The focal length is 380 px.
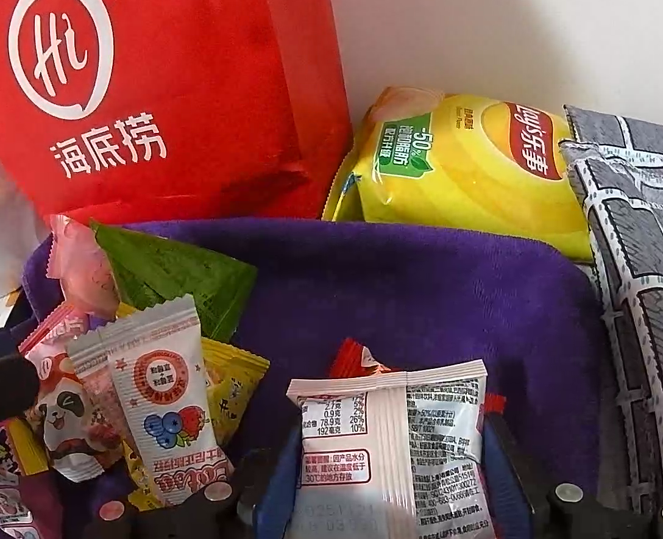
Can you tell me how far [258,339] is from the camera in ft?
0.58

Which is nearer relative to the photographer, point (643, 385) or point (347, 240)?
point (643, 385)

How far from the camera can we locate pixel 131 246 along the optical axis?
0.507 feet

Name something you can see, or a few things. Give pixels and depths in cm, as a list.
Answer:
- white berry packet (161,397): 8.3 cm
- yellow chip bag (465,165): 17.4 cm

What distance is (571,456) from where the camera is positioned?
0.09 m

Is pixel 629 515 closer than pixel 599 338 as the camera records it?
Yes

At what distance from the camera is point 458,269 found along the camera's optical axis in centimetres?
15.6

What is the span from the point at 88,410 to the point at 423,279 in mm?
165

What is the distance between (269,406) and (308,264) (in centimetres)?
6.9

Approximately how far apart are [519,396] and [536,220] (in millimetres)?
87

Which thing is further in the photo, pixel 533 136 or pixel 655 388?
pixel 533 136

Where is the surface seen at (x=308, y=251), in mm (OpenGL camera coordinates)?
(-11, 9, -179)

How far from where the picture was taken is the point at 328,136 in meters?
0.19

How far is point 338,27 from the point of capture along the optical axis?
8.42 inches

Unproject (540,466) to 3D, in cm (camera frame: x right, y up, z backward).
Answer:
(4.9, -4.7, -7.1)

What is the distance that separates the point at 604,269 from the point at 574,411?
8.3 centimetres

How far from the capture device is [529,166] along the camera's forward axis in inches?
6.79

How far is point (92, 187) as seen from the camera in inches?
7.59
